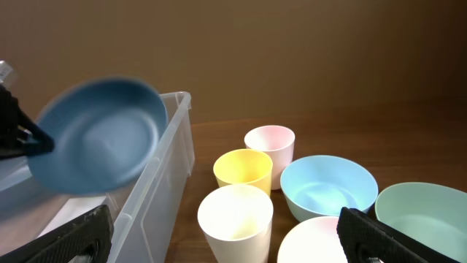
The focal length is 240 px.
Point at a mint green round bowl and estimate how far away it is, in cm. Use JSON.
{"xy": [420, 208], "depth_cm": 28.8}
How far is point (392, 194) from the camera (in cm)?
28.4
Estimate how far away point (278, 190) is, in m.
0.374
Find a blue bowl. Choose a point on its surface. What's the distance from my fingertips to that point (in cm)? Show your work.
Where the fingertips would meet: at (230, 217), depth ≈ 9.5 cm
Blue bowl: at (104, 120), depth ≈ 34.4 cm
Forward = object depth − fingertip depth = 34.4 − 9.5 = 24.9 cm
Right of the fingertips ≈ -18.4 cm
Down from the fingertips ≈ -4.9 cm
Straight-line distance = √(forward² + right² + down²) = √(24.9² + (-18.4)² + (-4.9)²) = 31.3 cm
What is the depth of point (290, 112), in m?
0.617
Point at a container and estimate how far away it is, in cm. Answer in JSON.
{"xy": [143, 203], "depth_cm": 19.9}
